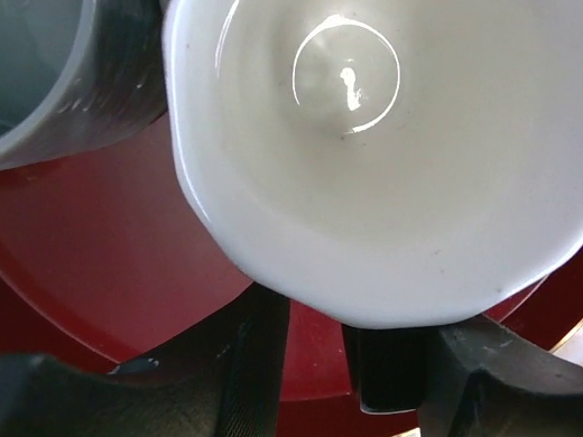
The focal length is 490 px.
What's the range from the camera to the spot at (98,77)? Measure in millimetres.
Approximately 108 millimetres
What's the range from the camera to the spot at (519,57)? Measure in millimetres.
Approximately 79 millimetres
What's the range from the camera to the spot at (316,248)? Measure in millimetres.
Approximately 87 millimetres
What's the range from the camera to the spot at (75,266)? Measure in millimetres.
Approximately 212 millimetres
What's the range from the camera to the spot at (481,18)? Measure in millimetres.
Approximately 80 millimetres
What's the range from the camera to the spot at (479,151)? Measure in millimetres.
Approximately 88 millimetres
